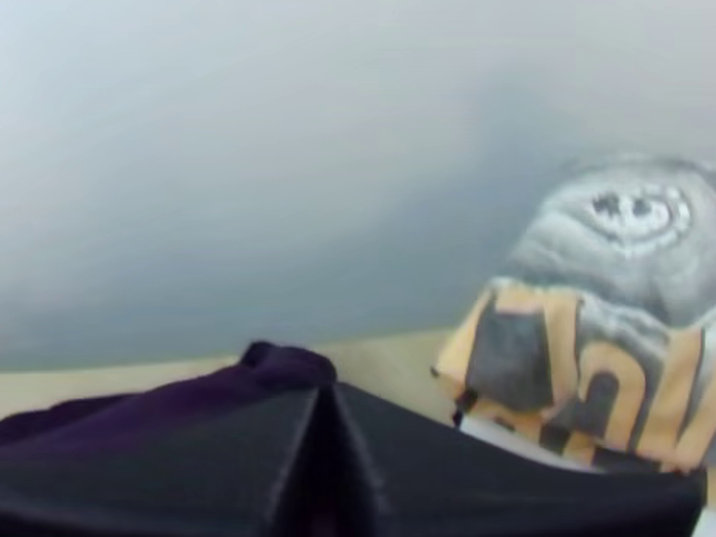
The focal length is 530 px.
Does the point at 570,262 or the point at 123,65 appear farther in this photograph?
the point at 123,65

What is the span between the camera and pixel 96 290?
67.3 cm

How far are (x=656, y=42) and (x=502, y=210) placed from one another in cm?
23.2

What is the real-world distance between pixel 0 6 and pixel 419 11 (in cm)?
42.1

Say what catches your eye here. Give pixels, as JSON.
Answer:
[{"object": "shirt", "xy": [128, 420]}]

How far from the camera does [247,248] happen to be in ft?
1.953

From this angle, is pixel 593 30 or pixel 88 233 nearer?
pixel 593 30

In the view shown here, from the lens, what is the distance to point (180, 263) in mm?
623

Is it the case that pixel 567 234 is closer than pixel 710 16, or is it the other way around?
pixel 567 234

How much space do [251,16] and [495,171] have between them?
270mm

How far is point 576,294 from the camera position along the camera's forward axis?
0.229 meters

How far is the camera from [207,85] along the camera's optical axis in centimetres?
46.5

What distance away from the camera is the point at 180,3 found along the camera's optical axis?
0.409 m

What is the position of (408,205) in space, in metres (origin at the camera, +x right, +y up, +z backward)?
(0.052, 0.064, -0.535)

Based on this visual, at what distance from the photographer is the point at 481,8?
1.296 feet

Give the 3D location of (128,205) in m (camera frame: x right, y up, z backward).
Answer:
(-0.264, 0.073, -0.569)

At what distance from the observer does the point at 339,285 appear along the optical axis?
61.5 centimetres

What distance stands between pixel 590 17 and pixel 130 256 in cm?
57.7
